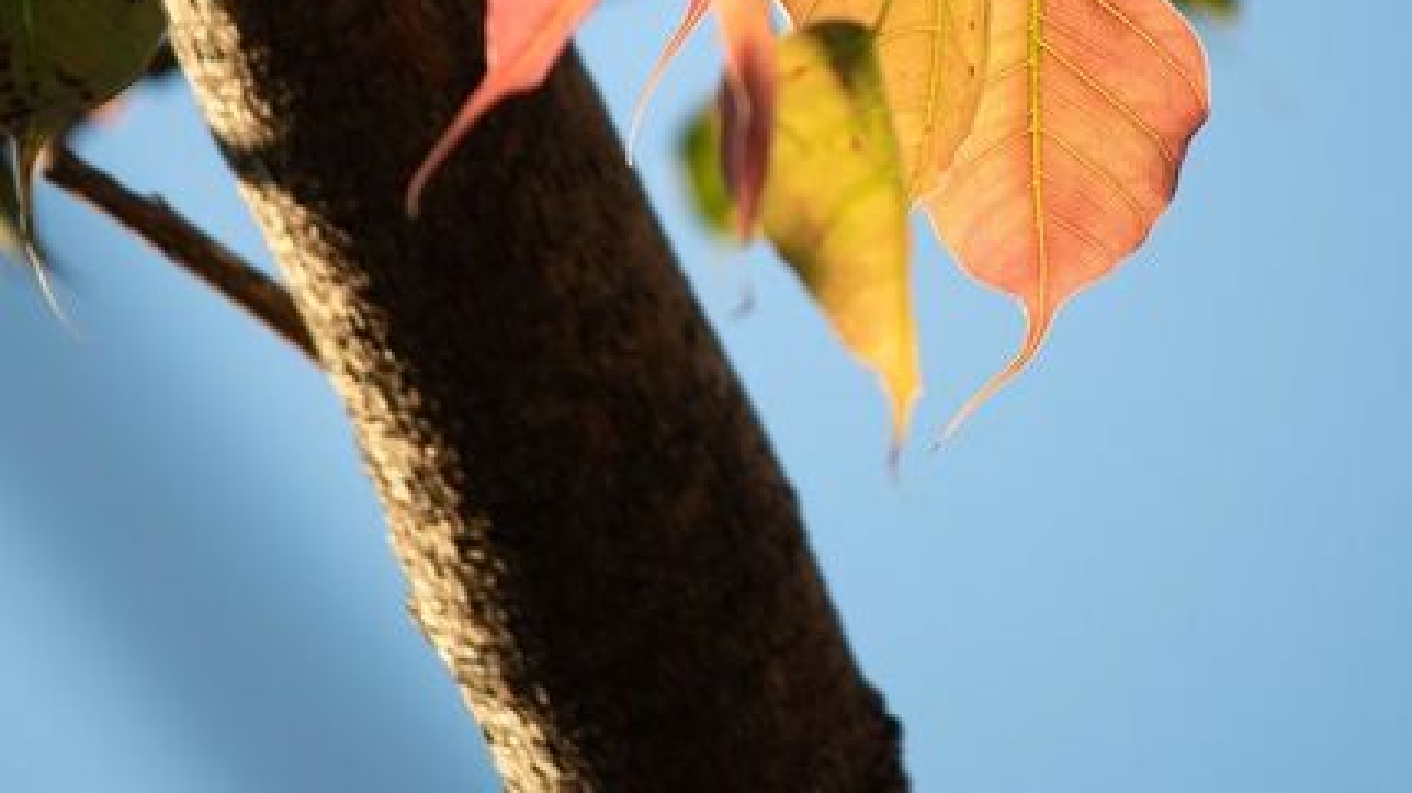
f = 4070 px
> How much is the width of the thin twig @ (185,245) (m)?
Approx. 0.012 m
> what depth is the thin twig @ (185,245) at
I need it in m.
Approx. 1.169 m
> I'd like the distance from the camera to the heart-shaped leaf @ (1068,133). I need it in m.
Approx. 0.968 m
